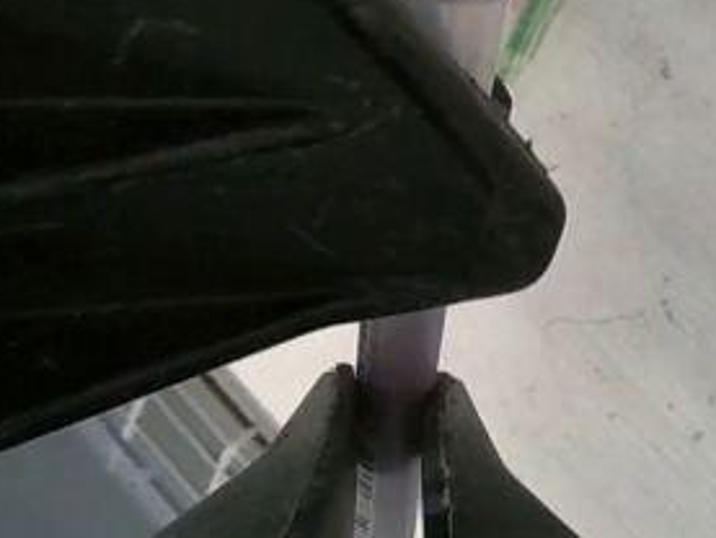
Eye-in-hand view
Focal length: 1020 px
Operator: Estimate the real-world distance between the spot at x=613, y=301 and the spot at x=277, y=479. [cm] Round it.
Robot: ~16 centimetres
Operator: How far away from the viewer does the spot at x=158, y=177 sit in cm? Round it.
Robot: ~8 centimetres
Operator: What margin of depth does the spot at x=665, y=534 have over the spot at x=277, y=479 in cm? Round it.
Robot: ~16 centimetres
Operator: Tell me: the spot at x=448, y=148 or the spot at x=688, y=482, which is nearer the camera?
Robot: the spot at x=448, y=148
Operator: Does the spot at x=613, y=301 or the spot at x=691, y=78 sit farther from the camera?
Robot: the spot at x=613, y=301
